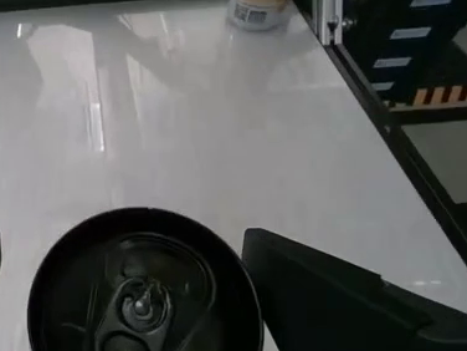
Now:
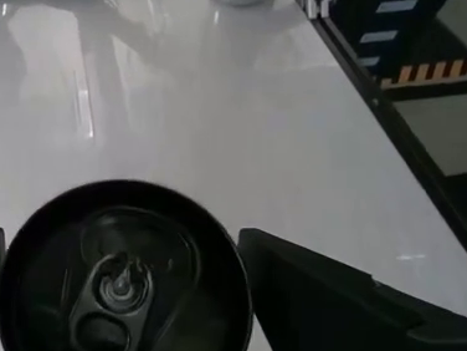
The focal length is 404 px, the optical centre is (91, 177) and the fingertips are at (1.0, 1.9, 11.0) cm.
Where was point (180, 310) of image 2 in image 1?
[197, 329]
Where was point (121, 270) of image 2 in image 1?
[142, 292]
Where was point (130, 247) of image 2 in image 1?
[150, 271]
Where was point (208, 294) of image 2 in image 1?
[218, 318]
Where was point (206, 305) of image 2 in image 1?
[218, 326]
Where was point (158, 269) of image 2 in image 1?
[175, 291]
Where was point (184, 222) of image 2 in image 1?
[199, 248]
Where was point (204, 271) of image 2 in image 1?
[218, 294]
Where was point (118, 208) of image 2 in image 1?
[139, 234]
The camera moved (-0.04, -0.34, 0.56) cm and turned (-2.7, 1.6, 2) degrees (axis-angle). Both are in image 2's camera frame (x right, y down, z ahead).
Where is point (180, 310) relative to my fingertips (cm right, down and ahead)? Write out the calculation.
Match in image 1: (197, 329)
Lens distortion: small
Without the rotation = (197, 329) rotated by (2.7, -1.6, -2) degrees = (188, 303)
Disparity in x = 188 - 180 = 8 px, too small to triangulate
Estimated depth: about 9.3 cm
Right of the camera = (x - centre x) * depth / focal length = (180 - 91) * 9.3 / 404 = 2.0 cm
Down from the camera = (y - centre y) * depth / focal length = (310 - 177) * 9.3 / 404 = 3.1 cm
Offset = (right, down, depth) - fingertips = (2.0, 3.1, 9.3) - (1.0, 1.9, 11.0) = (1.0, 1.2, -1.7) cm
Between the fingers? yes
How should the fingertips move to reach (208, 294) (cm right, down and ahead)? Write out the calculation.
Match in image 1: (218, 318)
Lens distortion: small
Without the rotation = (218, 318) rotated by (2.7, -1.6, -2) degrees = (208, 292)
Disparity in y = 292 - 294 = -2 px, too small to triangulate
Estimated depth: about 9.4 cm
Right of the camera = (x - centre x) * depth / focal length = (208 - 91) * 9.4 / 404 = 2.7 cm
Down from the camera = (y - centre y) * depth / focal length = (294 - 177) * 9.4 / 404 = 2.7 cm
Offset = (right, down, depth) - fingertips = (2.7, 2.7, 9.4) - (1.0, 1.9, 11.0) = (1.7, 0.8, -1.6) cm
Between the fingers? yes
